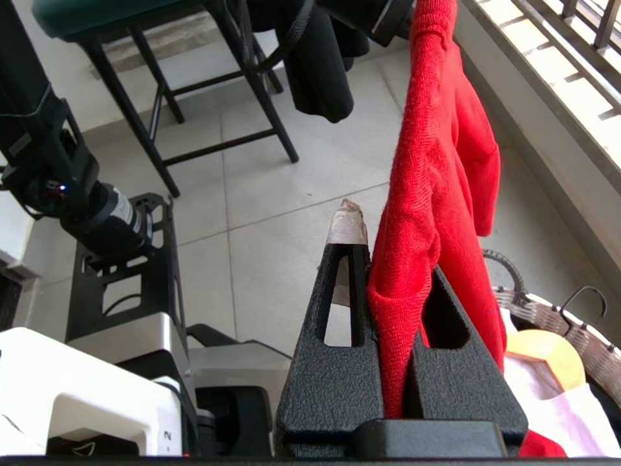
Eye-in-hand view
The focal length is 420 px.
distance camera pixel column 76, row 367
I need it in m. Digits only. 0.356
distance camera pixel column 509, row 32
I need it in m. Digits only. 1.006
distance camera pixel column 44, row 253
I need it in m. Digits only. 1.416
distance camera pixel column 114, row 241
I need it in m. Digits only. 0.604
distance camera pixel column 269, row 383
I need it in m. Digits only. 0.688
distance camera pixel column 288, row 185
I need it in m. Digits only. 1.291
